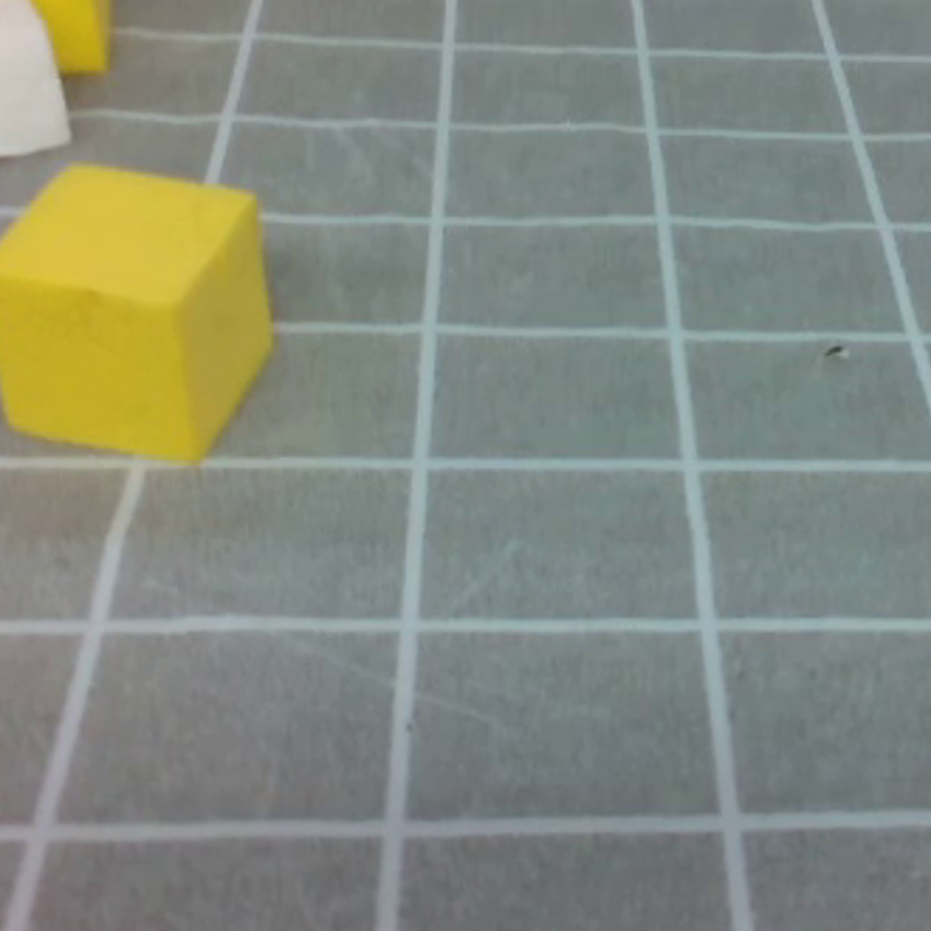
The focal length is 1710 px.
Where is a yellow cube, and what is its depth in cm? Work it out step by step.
Position in the image: (119, 294)
Edge pixels: (99, 448), (145, 175)
Size in pixels = sqrt((145 - 99)^2 + (448 - 175)^2) = 277 px
True size ≈ 4.9 cm
Depth = focal length * true size / size in pixels = 1710 * 4.9 / 277 = 30.2 cm
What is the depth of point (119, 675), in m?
0.266
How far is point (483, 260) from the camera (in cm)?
35.6
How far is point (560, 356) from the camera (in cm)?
33.3
